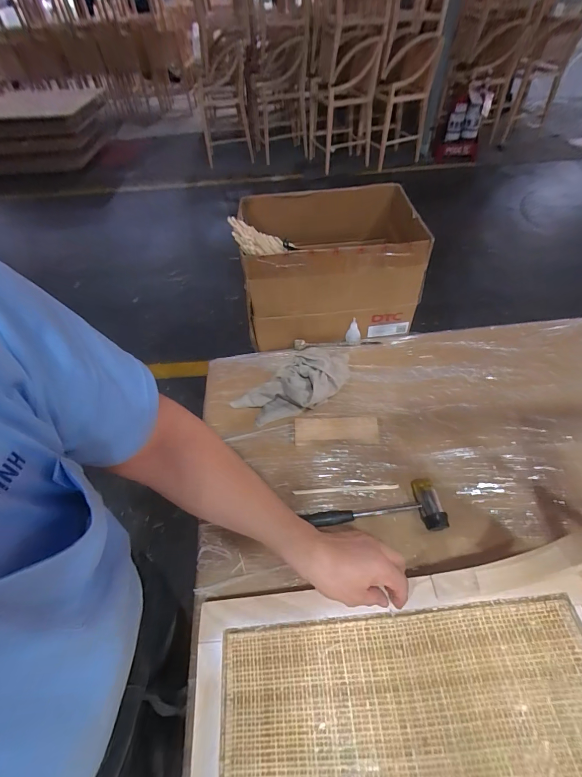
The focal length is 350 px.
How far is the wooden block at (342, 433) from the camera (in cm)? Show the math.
Opposite edges: (294, 431), (378, 429)
Actual size ≈ 16.6 cm
Apparent size = √((378 - 294)² + (431 - 429)²) = 84 px
Depth = focal length · actual size / apparent size = 350 · 16.6 / 84 = 69.2 cm
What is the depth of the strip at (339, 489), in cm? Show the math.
Opposite edges: (292, 492), (399, 487)
Actual size ≈ 19.3 cm
Apparent size = √((399 - 292)² + (492 - 487)²) = 107 px
Depth = focal length · actual size / apparent size = 350 · 19.3 / 107 = 63.1 cm
